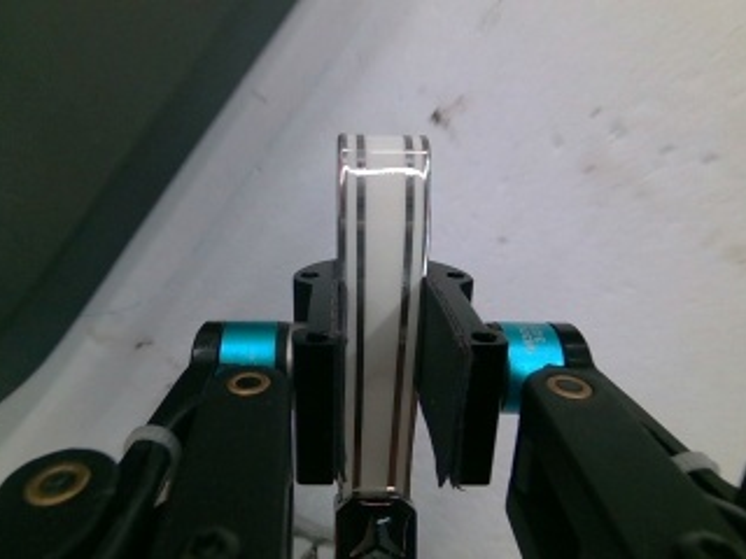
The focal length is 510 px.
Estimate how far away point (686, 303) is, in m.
0.155
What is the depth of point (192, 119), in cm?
14.8
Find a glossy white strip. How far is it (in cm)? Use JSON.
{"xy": [381, 159], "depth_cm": 8.8}
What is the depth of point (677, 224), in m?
0.159
